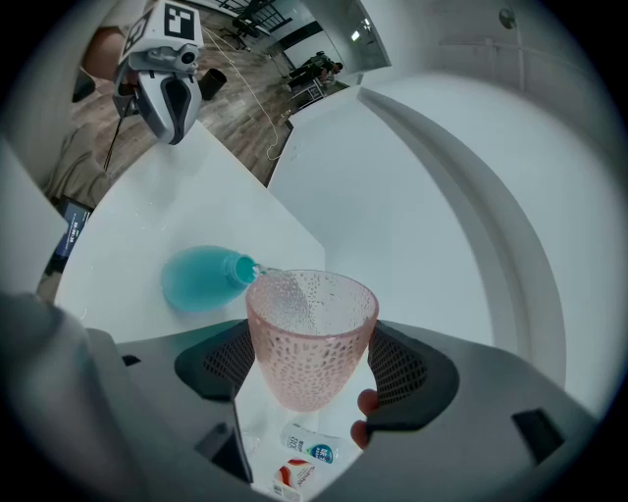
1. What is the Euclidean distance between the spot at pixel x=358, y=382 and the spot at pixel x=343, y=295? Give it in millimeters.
about 520mm
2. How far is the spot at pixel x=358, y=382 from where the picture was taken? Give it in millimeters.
about 383mm
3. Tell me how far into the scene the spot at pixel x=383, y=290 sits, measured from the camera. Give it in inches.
about 19.9in
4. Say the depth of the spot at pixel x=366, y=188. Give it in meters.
about 0.790m
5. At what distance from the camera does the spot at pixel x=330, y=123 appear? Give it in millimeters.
about 1700mm
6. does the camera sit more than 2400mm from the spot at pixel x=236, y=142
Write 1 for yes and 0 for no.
0
